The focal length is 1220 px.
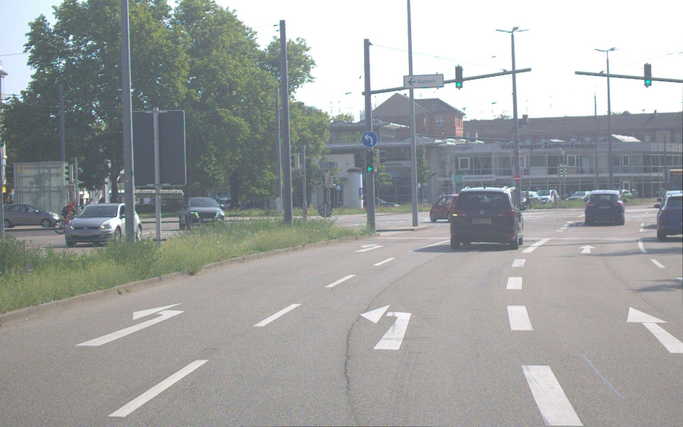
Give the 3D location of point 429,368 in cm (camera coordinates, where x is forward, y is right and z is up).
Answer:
(1079, 80, -140)

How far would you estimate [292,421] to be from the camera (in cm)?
827

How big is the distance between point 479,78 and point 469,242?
12951mm

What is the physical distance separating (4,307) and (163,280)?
221 inches

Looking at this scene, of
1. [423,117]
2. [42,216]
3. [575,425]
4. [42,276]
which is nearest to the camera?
[575,425]

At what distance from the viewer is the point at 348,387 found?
9.72 meters

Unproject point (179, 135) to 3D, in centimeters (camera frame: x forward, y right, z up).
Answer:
(2622, -344, 157)

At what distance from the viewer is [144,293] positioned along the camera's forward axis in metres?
18.9

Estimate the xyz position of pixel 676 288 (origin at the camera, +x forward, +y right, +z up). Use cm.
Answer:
(2013, 557, -130)

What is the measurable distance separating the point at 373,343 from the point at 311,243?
20007 millimetres

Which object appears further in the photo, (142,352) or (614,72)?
(614,72)

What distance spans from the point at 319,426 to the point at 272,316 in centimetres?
737

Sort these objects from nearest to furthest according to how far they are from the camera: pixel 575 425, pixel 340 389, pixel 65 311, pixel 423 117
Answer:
1. pixel 575 425
2. pixel 340 389
3. pixel 65 311
4. pixel 423 117

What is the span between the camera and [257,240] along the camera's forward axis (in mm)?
30038

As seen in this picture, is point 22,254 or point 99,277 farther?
point 22,254

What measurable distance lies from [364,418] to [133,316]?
7.41 m

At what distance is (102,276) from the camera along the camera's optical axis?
18.1 metres

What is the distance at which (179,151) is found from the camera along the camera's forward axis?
26253mm

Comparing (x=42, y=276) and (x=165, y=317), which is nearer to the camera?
(x=165, y=317)

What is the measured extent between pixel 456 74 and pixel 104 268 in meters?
27.6

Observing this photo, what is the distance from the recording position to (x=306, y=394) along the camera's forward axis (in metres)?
9.38

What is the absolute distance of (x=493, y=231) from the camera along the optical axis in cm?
3263

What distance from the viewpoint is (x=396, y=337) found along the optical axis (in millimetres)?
13049
